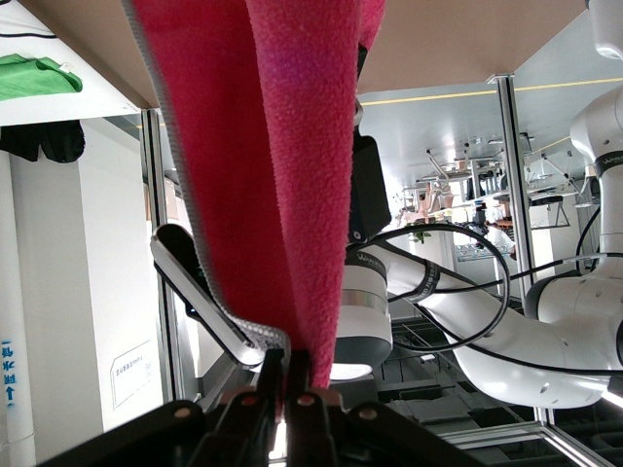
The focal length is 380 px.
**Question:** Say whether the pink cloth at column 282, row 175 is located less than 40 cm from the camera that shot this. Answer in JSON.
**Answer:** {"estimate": true}

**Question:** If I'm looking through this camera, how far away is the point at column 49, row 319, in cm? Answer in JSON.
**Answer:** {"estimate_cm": 222.6}

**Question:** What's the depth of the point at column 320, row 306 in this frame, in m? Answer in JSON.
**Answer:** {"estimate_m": 0.151}

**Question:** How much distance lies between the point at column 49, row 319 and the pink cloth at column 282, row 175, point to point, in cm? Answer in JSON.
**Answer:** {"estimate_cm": 265.9}

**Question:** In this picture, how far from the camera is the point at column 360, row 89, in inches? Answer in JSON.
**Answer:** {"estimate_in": 47.8}

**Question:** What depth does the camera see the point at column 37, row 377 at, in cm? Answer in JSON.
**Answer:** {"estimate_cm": 219.3}

